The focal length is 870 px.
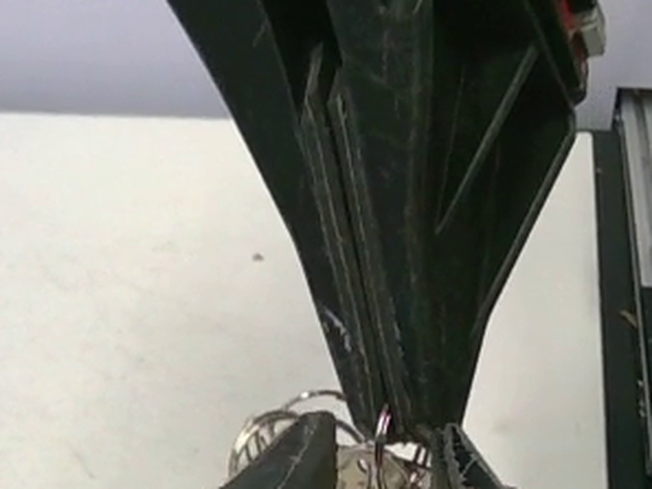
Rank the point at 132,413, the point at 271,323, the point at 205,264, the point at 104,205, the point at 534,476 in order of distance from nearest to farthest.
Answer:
the point at 534,476 < the point at 132,413 < the point at 271,323 < the point at 205,264 < the point at 104,205

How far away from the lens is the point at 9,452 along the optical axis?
51.4 centimetres

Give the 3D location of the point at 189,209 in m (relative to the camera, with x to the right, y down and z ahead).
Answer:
(-0.104, -0.026, 0.692)

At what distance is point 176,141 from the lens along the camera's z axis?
776 mm

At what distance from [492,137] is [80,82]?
0.777m

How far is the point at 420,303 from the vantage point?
148mm

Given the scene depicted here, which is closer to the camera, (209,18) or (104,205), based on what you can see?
(209,18)

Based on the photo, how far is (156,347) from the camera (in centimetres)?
57.2

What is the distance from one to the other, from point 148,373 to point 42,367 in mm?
71

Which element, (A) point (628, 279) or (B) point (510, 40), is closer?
(B) point (510, 40)

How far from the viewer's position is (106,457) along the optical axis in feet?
1.652

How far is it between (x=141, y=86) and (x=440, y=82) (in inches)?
29.40

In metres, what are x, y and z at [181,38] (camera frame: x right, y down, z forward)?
(-0.130, -0.186, 0.828)

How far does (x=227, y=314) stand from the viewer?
59.1cm

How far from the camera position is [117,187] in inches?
28.63

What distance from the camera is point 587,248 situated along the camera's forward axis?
2.006 feet

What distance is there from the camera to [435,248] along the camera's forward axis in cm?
15.0

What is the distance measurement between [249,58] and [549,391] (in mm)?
404

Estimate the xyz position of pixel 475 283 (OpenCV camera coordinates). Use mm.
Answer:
(29, 8, 164)

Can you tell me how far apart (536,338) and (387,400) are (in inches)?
16.05

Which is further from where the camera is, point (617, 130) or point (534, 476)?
point (617, 130)

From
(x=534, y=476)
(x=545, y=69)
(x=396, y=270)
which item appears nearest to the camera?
(x=396, y=270)

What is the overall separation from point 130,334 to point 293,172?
0.453 m
